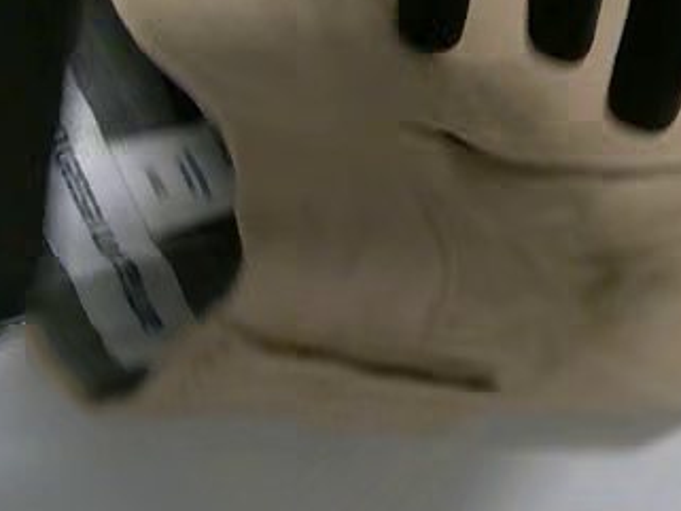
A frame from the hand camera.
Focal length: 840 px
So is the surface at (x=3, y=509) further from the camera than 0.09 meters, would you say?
yes
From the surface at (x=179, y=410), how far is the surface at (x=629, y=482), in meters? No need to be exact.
0.09
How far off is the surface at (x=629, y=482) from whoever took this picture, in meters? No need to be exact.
0.16
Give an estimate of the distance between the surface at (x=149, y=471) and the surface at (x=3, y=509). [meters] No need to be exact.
0.02
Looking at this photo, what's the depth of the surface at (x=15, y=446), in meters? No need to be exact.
0.13
